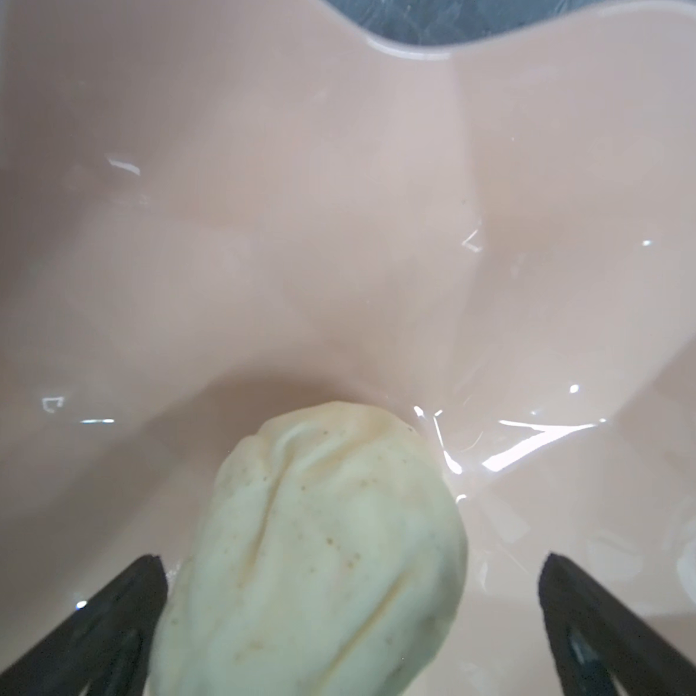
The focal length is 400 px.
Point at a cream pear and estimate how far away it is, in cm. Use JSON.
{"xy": [319, 539], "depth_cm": 7.2}
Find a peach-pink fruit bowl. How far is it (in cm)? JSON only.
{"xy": [344, 232], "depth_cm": 9.8}
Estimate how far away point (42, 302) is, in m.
0.086
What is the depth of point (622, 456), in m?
0.127
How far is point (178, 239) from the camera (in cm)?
9.0
